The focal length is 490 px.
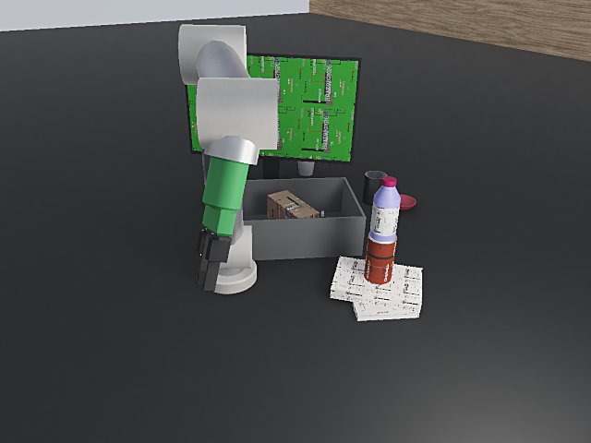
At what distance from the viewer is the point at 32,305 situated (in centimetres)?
114.0

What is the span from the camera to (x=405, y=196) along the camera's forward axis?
1639 millimetres

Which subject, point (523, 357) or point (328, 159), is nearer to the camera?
point (523, 357)

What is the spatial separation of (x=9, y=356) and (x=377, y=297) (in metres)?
0.79

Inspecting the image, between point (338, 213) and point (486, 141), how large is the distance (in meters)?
1.02

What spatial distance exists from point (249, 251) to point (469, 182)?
1.02m

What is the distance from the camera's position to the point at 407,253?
4.508 feet

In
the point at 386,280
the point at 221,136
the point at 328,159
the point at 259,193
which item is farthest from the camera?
the point at 328,159

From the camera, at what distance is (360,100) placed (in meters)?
2.76

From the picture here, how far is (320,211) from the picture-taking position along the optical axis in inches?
60.48

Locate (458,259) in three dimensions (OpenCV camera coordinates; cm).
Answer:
(44.7, 10.5, 135.1)

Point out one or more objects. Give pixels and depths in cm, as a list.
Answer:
- book (380, 295): 113.5 cm
- can (379, 261): 113.4 cm
- bottle (385, 211): 107.3 cm
- mug (372, 185): 158.7 cm

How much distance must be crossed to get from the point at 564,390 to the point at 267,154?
110.0cm

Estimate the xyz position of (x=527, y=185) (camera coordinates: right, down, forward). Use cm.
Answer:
(85.0, -13.3, 180.1)

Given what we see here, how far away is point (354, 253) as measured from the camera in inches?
53.22

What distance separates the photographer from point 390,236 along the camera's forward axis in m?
1.11

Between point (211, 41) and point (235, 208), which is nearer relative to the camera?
point (235, 208)

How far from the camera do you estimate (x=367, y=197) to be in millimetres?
1614
